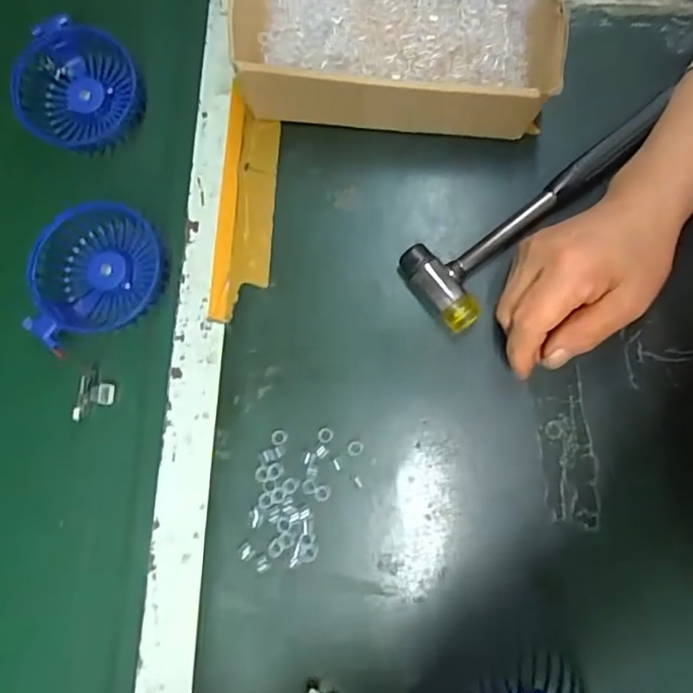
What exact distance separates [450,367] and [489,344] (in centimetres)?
3.1

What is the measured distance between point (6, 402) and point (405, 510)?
400 millimetres

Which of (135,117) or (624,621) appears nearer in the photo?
(624,621)

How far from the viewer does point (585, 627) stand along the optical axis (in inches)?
14.21

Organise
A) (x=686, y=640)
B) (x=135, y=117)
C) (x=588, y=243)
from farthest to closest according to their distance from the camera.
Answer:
(x=135, y=117) > (x=686, y=640) > (x=588, y=243)

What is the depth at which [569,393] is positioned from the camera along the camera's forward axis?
1.186 ft

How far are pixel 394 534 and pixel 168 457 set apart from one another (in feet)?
0.51

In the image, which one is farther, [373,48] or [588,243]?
[373,48]

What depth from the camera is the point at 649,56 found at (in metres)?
0.38

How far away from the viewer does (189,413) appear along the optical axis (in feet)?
1.26

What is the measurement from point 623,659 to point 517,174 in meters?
0.32

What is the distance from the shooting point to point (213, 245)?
390mm

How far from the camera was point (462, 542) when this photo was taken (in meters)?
0.36

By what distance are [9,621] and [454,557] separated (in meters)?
0.41

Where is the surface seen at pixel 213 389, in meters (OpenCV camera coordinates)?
(-0.087, 0.026, 0.383)

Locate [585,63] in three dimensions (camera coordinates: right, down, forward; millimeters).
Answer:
(183, -217, 383)

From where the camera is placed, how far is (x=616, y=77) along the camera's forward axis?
0.38m

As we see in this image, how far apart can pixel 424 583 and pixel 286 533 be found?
0.09 metres

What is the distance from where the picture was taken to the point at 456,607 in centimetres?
36.0

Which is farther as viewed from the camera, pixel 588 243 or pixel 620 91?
pixel 620 91

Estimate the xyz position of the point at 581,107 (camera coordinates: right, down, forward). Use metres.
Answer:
(0.180, -0.183, 0.387)

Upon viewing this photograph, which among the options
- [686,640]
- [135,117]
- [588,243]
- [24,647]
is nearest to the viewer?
[588,243]

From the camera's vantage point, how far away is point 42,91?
1.339 ft
